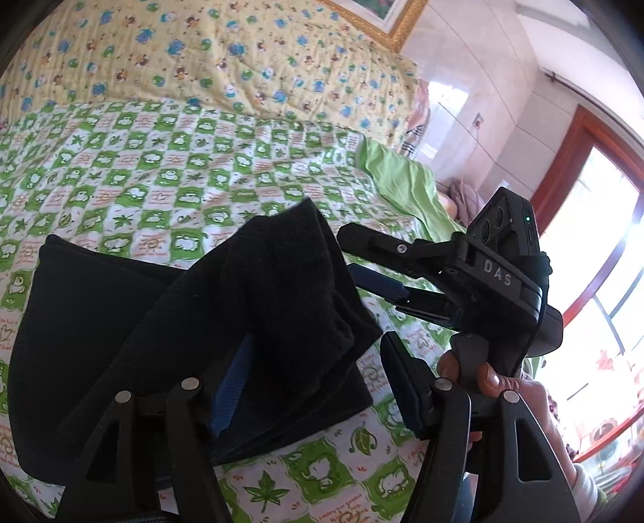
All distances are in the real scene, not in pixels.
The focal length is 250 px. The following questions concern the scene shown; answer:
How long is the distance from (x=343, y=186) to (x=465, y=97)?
3.811ft

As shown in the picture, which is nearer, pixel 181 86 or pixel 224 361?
pixel 224 361

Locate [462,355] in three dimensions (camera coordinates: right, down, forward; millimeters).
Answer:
(88, 51, 124)

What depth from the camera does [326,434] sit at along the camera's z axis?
0.509 feet

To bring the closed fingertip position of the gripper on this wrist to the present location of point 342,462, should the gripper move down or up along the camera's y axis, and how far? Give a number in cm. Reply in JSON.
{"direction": "down", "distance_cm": 10.3}

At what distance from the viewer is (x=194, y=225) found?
0.256 metres

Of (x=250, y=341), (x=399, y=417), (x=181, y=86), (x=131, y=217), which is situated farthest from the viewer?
(x=181, y=86)

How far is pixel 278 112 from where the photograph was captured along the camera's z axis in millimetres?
490

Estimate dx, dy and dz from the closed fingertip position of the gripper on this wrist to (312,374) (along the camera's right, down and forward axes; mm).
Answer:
(-2, 12, -25)

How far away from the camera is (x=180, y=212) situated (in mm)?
266

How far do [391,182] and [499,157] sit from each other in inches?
63.74

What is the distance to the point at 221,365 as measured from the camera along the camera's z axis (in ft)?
0.269

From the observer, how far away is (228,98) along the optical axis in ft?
1.340

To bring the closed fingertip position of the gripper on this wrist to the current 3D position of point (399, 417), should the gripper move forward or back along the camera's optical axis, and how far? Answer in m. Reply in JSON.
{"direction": "forward", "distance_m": 0.040}

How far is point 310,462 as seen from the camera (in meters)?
0.136

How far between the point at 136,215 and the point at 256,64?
1.346 feet

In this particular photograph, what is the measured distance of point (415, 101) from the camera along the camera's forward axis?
66.5 centimetres

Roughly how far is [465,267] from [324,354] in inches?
3.02

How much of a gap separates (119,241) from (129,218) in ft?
0.146

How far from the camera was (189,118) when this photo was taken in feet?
1.147

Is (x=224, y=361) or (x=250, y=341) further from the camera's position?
(x=250, y=341)

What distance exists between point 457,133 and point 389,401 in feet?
4.877

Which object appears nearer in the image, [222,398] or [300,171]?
[222,398]

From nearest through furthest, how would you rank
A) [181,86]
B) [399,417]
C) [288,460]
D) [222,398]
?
1. [222,398]
2. [288,460]
3. [399,417]
4. [181,86]

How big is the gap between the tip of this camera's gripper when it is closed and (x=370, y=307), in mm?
139

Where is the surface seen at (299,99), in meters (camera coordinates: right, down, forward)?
(-0.041, -0.412, 0.492)

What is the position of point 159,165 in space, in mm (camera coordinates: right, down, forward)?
(-237, -158, 297)
